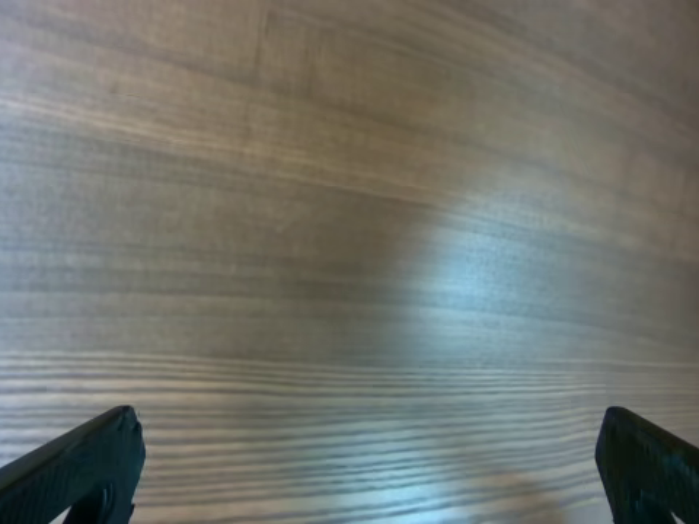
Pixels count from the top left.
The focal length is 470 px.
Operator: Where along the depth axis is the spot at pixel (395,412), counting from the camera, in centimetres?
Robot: 35.5
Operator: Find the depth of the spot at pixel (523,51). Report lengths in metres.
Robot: 0.387
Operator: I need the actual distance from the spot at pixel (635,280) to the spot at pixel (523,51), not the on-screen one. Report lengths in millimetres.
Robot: 261
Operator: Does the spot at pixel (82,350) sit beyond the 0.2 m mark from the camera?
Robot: yep
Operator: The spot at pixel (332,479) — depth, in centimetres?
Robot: 33.6
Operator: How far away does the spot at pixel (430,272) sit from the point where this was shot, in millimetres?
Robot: 361
